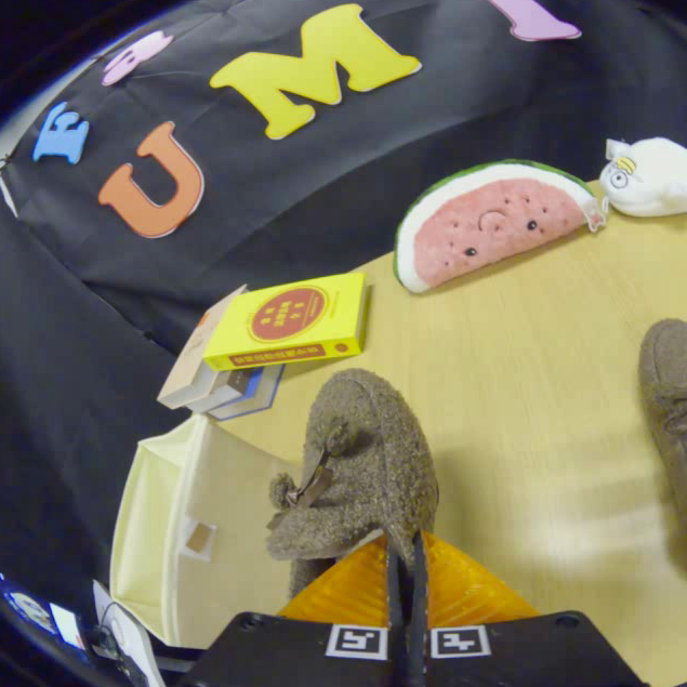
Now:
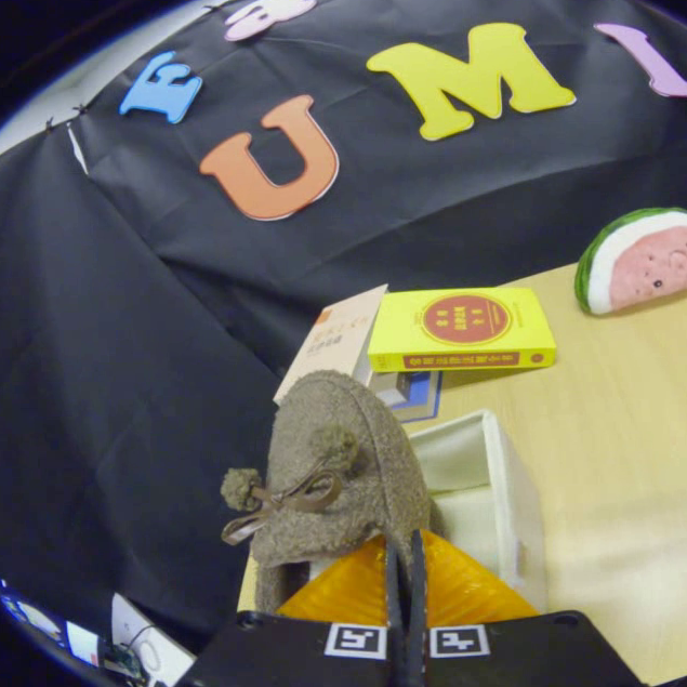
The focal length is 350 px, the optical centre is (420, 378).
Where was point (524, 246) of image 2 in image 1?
[384, 225]
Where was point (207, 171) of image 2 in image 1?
[104, 201]
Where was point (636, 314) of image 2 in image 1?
[460, 287]
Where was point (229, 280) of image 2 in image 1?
[143, 292]
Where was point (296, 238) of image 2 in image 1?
[183, 249]
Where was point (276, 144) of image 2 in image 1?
[151, 169]
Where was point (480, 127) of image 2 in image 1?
[323, 115]
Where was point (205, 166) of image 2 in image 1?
[101, 197]
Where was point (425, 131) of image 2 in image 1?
[271, 132]
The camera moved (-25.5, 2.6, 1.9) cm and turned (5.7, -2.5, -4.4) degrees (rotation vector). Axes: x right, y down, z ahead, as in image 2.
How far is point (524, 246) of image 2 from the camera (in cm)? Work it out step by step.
Same point in image 1: (384, 225)
Lens distortion: too large to triangulate
Depth by eye ≈ 71.2 cm
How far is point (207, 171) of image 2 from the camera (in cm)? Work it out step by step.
Same point in image 1: (104, 201)
Lens distortion: too large to triangulate
Depth by eye ≈ 57.6 cm
